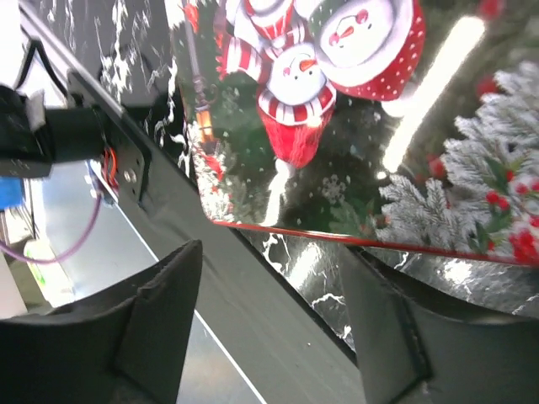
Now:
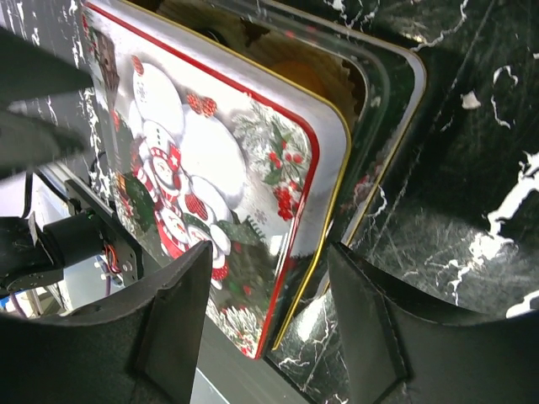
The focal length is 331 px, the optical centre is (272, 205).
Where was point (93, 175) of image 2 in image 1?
[107, 61]
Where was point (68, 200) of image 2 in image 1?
[68, 93]
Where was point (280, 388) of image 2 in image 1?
[305, 333]
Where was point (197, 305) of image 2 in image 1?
on the gripper
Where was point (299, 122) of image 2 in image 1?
out of view
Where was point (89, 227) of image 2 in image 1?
[92, 123]
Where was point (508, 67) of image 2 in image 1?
out of view
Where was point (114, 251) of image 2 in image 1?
[116, 157]
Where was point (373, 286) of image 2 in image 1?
on the gripper
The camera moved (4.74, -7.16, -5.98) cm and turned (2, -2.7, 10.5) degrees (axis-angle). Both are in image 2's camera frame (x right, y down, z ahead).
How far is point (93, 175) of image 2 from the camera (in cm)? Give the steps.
Match in image 1: (107, 61)
Lens distortion: small
With the camera's turn undone = (107, 61) rotated by (-2, 2.7, -10.5) degrees = (107, 107)
Parallax in y = 107 − 175 = -68 px
Pixels from centre = 107 − 205 = -98 px
Depth = (focal length × move down − pixels from centre × move ahead) ÷ parallax = (331 × (-7.16) − (-98) × (-5.98)) ÷ (-68) = (-2369.96 − 586.04) ÷ (-68) = -2956 ÷ (-68) = 43.5 cm
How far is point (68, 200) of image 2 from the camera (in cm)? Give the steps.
Match in image 1: (68, 93)
Lens distortion: small
With the camera's turn undone = (68, 93) rotated by (-2, 2.7, -10.5) degrees = (75, 145)
Parallax in y = 145 − 200 = -55 px
Pixels from centre = 145 − 205 = -60 px
Depth = (focal length × move down − pixels from centre × move ahead) ÷ parallax = (331 × (-7.16) − (-60) × (-5.98)) ÷ (-55) = (-2369.96 − 358.8) ÷ (-55) = -2728.76 ÷ (-55) = 49.6 cm
